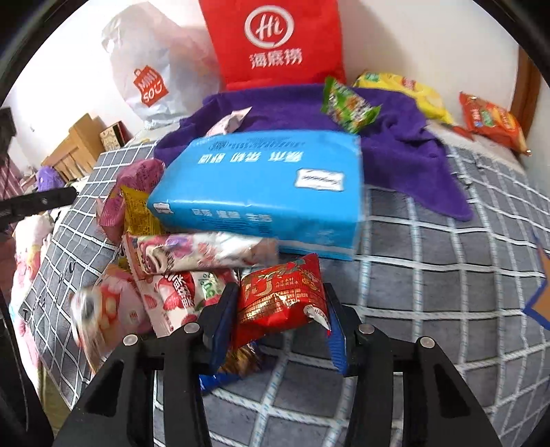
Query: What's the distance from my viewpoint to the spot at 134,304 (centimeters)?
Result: 12 cm
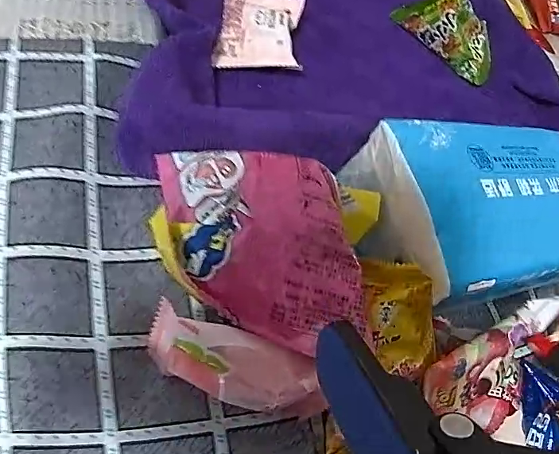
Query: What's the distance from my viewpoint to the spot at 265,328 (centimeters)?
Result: 17 cm
